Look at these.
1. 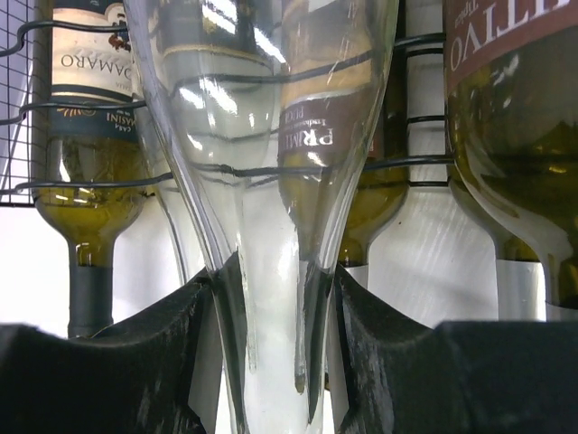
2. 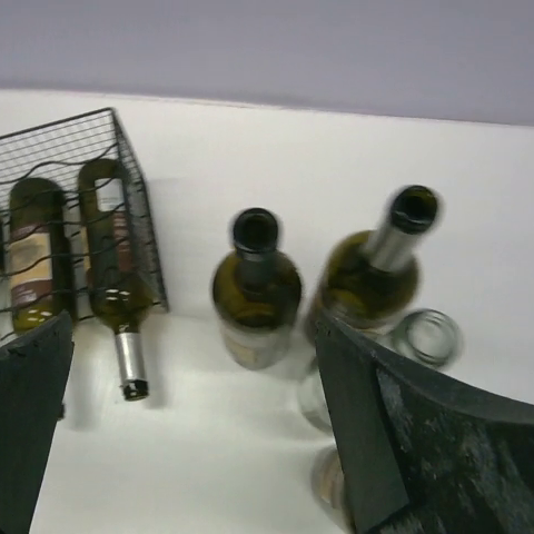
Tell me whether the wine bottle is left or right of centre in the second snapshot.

Left.

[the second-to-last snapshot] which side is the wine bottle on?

Right.

